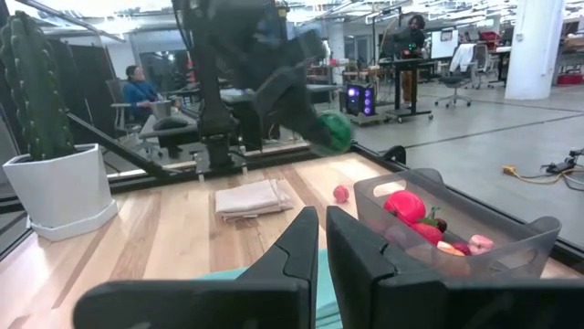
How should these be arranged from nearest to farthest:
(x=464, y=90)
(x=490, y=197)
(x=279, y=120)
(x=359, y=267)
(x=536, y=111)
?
(x=359, y=267)
(x=279, y=120)
(x=490, y=197)
(x=536, y=111)
(x=464, y=90)

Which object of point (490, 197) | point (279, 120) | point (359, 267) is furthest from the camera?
point (490, 197)

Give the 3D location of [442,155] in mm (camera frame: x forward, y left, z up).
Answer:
(3013, -1532, 112)

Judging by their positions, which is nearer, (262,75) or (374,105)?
(262,75)

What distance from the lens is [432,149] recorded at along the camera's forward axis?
10.526 feet

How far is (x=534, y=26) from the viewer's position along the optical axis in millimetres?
3874

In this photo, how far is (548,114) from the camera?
399.8 centimetres

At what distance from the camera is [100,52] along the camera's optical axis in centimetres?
378.2

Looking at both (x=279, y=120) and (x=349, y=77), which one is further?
(x=349, y=77)

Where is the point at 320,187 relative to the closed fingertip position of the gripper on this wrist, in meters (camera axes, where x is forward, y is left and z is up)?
(0.510, -0.049, -0.025)

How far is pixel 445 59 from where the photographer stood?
4.540 meters

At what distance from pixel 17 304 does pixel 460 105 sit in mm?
5713

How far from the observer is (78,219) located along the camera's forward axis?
51.0cm

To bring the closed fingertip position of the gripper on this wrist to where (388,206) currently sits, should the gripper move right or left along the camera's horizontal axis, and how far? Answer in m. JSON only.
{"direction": "right", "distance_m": 0.128}

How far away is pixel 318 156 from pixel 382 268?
29.47 inches

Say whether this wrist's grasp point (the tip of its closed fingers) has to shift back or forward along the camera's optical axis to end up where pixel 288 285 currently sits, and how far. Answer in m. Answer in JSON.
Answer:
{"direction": "back", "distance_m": 0.074}

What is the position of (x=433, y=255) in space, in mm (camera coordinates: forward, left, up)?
(269, -130, -81)

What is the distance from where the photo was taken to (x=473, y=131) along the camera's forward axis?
358.8 cm

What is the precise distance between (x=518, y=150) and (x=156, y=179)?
3445 mm

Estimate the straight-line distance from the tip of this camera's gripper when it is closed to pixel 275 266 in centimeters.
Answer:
4.8

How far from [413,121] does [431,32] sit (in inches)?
56.67

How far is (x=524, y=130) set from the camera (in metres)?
3.573

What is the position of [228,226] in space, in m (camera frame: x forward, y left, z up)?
(0.501, 0.108, -0.101)

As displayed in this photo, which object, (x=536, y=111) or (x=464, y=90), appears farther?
(x=464, y=90)

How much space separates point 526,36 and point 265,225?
5.081 metres

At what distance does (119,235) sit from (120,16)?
440.5 cm

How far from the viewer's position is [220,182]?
0.699 m
